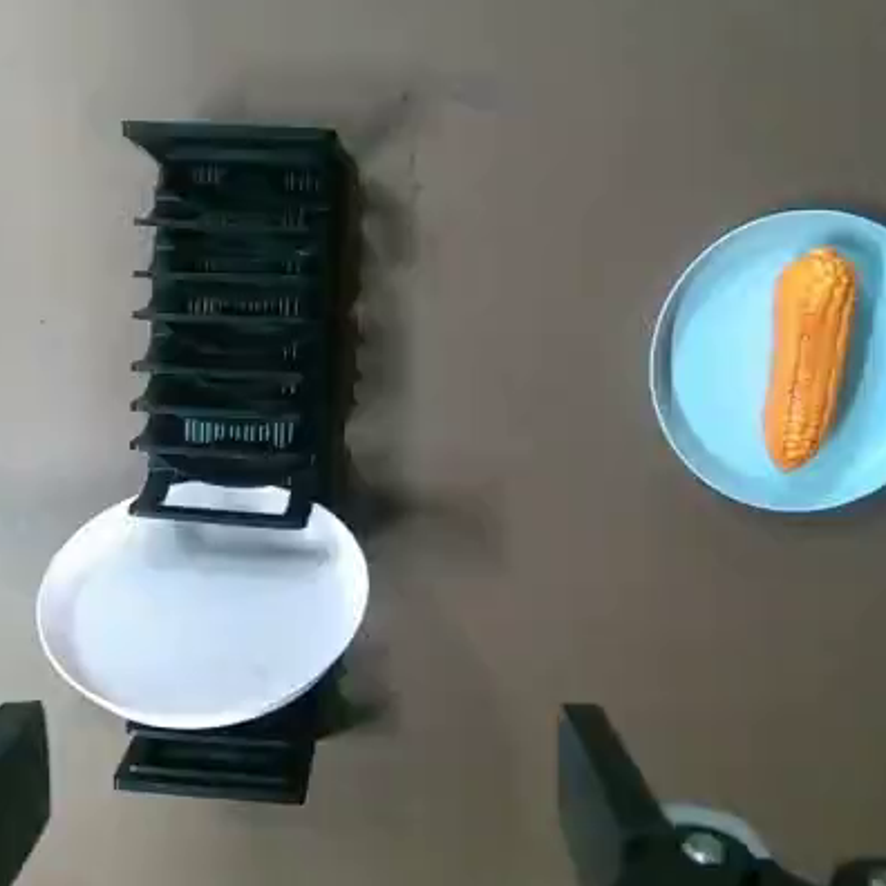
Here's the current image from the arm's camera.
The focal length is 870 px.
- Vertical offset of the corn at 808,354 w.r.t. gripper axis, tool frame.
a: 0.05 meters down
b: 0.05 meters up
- b
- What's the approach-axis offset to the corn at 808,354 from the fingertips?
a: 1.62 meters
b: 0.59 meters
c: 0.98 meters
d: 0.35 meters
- d
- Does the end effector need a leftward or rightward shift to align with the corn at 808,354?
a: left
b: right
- b
